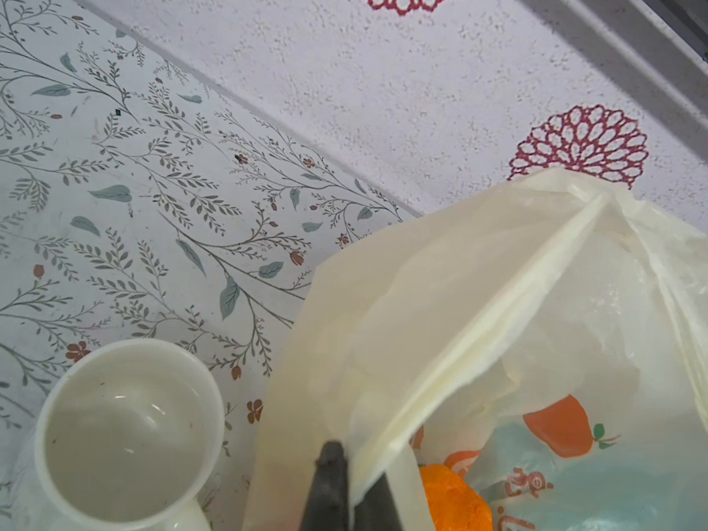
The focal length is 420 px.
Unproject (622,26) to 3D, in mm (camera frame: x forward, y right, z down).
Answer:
(425, 289, -242)

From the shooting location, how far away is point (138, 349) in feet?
0.73

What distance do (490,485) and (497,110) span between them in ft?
1.33

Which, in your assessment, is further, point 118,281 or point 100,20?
point 100,20

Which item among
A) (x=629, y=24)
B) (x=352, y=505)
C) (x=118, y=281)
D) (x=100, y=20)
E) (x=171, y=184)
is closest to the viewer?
(x=352, y=505)

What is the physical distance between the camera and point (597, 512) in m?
0.24

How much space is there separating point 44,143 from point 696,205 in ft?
2.48

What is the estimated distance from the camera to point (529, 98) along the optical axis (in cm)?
49.4

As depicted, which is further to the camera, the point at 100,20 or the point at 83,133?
the point at 100,20

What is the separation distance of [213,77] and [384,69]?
223 mm

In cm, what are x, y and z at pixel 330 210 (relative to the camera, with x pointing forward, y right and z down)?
(49.0, -2.9, -6.2)

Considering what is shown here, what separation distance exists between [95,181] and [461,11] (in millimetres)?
402

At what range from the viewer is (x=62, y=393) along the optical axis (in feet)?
0.66

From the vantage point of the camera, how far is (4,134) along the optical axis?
0.33 metres

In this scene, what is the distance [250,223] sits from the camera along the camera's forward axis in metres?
0.42

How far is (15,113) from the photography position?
34.5 centimetres

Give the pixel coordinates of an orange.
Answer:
(456, 520)

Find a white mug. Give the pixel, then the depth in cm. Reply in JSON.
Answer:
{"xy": [127, 422], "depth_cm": 27.7}

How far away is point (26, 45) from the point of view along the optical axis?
0.39 meters
